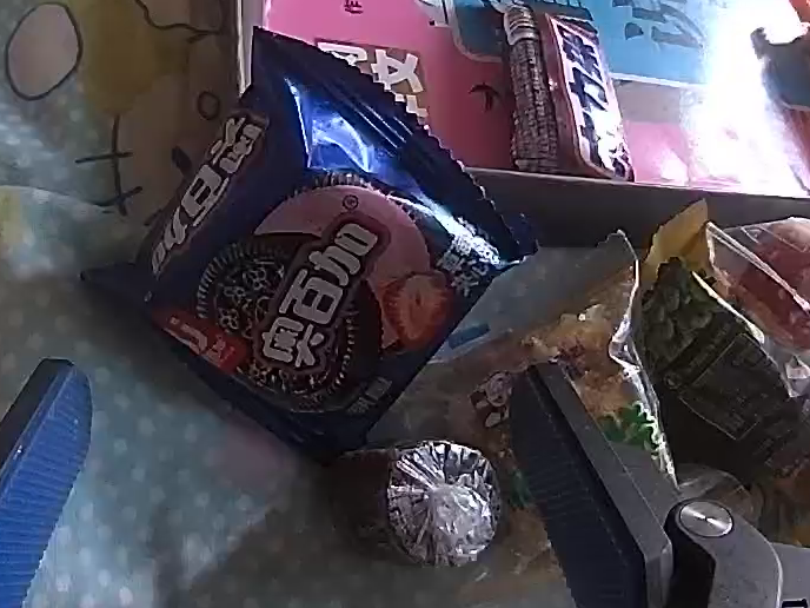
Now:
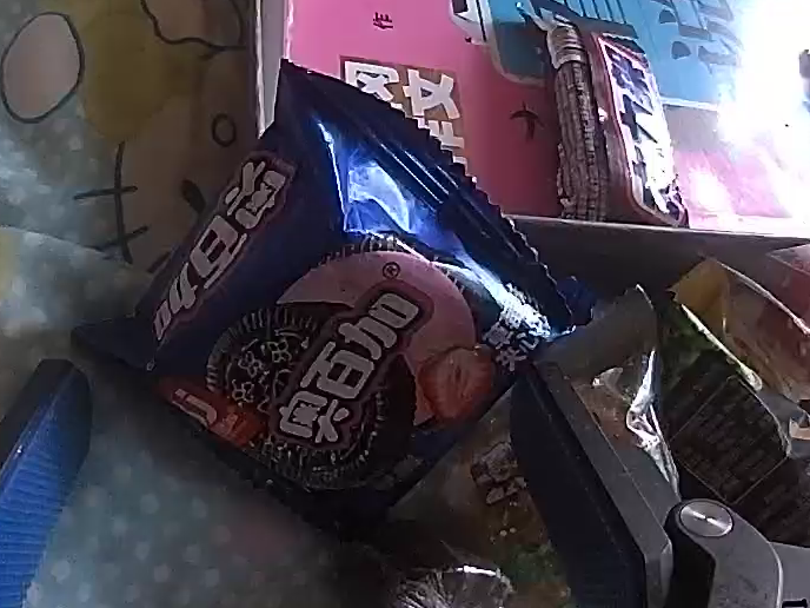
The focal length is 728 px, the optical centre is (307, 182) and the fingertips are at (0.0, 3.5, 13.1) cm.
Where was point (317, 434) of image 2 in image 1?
[296, 358]
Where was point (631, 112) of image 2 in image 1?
[580, 83]
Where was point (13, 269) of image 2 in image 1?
[23, 222]
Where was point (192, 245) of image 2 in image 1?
[182, 195]
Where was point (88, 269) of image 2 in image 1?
[90, 222]
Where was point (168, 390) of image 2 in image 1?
[164, 319]
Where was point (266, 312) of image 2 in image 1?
[245, 242]
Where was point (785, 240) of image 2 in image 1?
[747, 204]
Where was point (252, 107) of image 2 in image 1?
[233, 82]
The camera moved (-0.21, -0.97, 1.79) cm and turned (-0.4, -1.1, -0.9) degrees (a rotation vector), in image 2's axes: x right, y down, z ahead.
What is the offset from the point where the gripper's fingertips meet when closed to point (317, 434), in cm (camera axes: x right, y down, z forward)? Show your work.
In image 1: (296, 358)
Lens distortion: small
Corrected for the turn = (296, 358) rotated by (0.4, 1.1, 0.9) degrees = (307, 353)
Disparity in y = 353 - 434 = -81 px
Pixels from centre = 353 - 182 = 171 px
Depth = (focal length · move down - pixels from centre · move ahead) / disparity = (728 · (-0.97) - 171 · 1.79) / (-81) = (-706.16 - 306.09) / (-81) = -1012.25 / (-81) = 12.5 cm
Right of the camera ≈ 0.2 cm
Down from the camera ≈ 4.5 cm
Offset = (right, down, depth) - fingertips = (0.2, 4.5, 12.5) - (0.0, 3.5, 13.1) = (0.2, 1.0, -0.6) cm
Would closing now pinch that exact spot? yes
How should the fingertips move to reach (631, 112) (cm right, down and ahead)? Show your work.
In image 1: (580, 83)
Lens distortion: too large to triangulate
Depth ≈ 16.7 cm
Right of the camera ≈ 8.0 cm
Down from the camera ≈ -1.7 cm
Offset = (right, down, depth) - fingertips = (8.0, -1.7, 16.7) - (0.0, 3.5, 13.1) = (8.0, -5.2, 3.6) cm
Would closing now pinch that exact spot? no
